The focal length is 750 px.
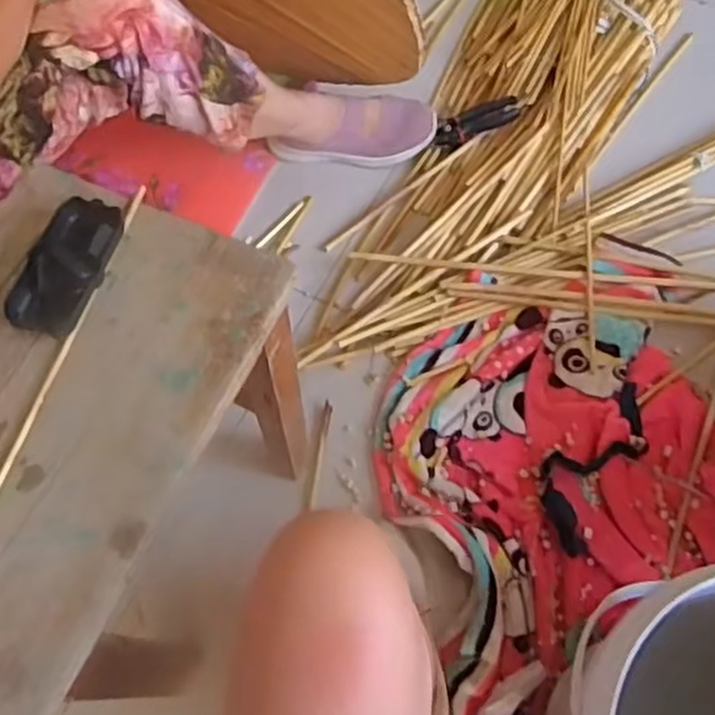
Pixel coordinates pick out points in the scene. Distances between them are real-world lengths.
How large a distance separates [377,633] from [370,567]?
0.120 ft

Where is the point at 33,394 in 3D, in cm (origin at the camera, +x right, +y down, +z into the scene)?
(-23.1, 2.5, 53.2)

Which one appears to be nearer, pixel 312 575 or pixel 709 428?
pixel 312 575

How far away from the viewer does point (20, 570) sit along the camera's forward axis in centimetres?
48.1

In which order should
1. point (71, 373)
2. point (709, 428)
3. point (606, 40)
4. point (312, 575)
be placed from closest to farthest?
point (312, 575) → point (71, 373) → point (709, 428) → point (606, 40)

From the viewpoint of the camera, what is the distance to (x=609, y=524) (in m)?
0.901

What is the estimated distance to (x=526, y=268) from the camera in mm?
1060

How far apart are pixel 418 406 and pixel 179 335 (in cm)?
47.7

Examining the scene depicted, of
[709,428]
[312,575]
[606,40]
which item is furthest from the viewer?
[606,40]

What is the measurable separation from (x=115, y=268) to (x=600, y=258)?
0.701 m

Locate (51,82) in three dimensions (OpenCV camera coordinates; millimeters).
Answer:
(-319, -288, 763)

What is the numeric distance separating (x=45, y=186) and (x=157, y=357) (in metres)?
0.187

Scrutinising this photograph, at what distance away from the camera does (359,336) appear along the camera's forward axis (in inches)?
39.73

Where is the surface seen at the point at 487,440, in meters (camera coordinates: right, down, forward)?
(0.159, 0.101, 0.951)

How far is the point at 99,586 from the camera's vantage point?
1.568ft

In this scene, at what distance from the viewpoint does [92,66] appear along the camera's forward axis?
760mm

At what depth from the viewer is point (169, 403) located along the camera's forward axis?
20.75 inches

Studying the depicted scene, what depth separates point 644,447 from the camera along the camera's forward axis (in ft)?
3.033

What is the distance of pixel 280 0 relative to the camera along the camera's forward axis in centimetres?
98.9

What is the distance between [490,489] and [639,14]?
0.822 metres

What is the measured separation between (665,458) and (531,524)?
19.3 centimetres

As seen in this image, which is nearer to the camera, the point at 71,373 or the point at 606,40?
the point at 71,373

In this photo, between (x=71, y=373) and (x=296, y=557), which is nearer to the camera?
(x=296, y=557)
